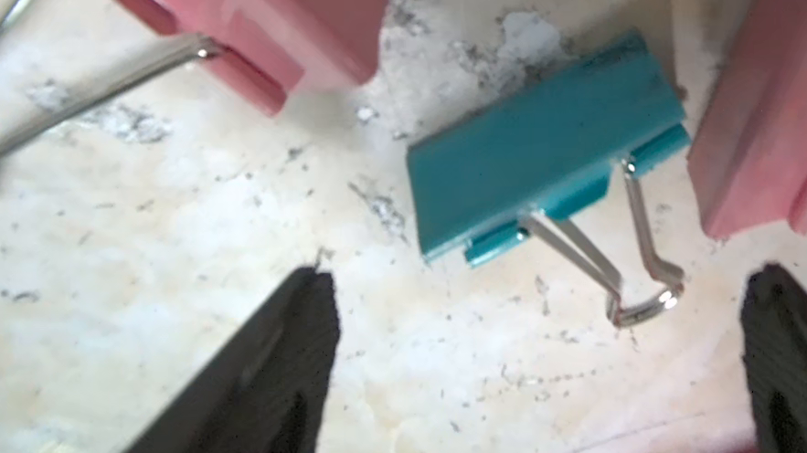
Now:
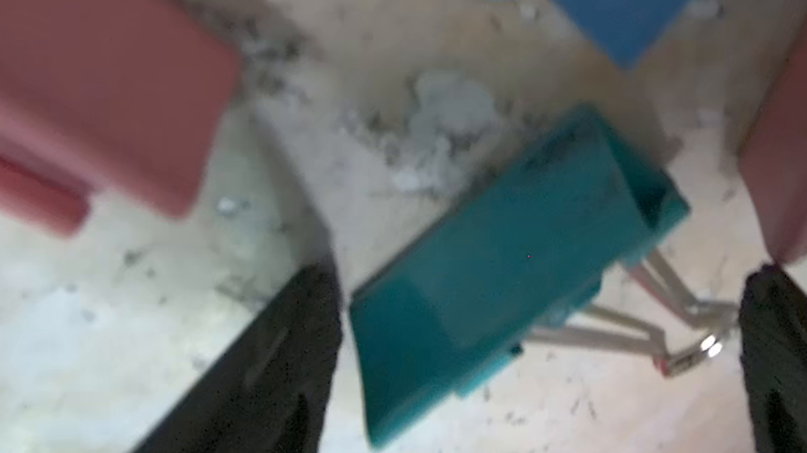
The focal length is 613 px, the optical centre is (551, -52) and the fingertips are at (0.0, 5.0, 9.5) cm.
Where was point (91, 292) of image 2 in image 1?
[262, 181]
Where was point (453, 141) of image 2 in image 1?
[528, 70]
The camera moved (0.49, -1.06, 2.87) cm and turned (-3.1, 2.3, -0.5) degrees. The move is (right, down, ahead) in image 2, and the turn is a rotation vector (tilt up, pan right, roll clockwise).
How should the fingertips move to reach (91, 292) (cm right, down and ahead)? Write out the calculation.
Same point in image 1: (262, 181)
Lens distortion: small
With the camera's turn undone = (262, 181) rotated by (3.1, -2.3, 0.5) degrees = (235, 145)
Shift in y = 145 − 292 = -147 px
Pixels from centre = 145 − (-52) = 197 px
Depth = (focal length × move down − pixels from centre × move ahead) / shift = (613 × (-1.06) − 197 × 2.87) / (-147) = (-649.78 − 565.39) / (-147) = -1215.17 / (-147) = 8.3 cm
Right of the camera ≈ -6.2 cm
Down from the camera ≈ 4.4 cm
Offset = (right, down, depth) − fingertips = (-6.2, 4.4, 8.3) − (0.0, 5.0, 9.5) = (-6.2, -0.6, -1.2) cm
If I closed now, would that point be between the fingertips? no
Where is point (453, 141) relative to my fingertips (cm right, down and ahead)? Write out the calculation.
Same point in image 1: (528, 70)
Lens distortion: small
With the camera's turn undone = (528, 70) rotated by (3.1, -2.3, 0.5) degrees = (503, 36)
Shift in y = 36 − 141 = -105 px
Pixels from centre = 36 − (-52) = 88 px
Depth = (focal length × move down − pixels from centre × move ahead) / shift = (613 × (-1.06) − 88 × 2.87) / (-105) = (-649.78 − 252.56) / (-105) = -902.34 / (-105) = 8.6 cm
Right of the camera ≈ -1.4 cm
Down from the camera ≈ 2.5 cm
Offset = (right, down, depth) − fingertips = (-1.4, 2.5, 8.6) − (0.0, 5.0, 9.5) = (-1.4, -2.5, -0.9) cm
If I closed now, would that point be between the fingertips? no
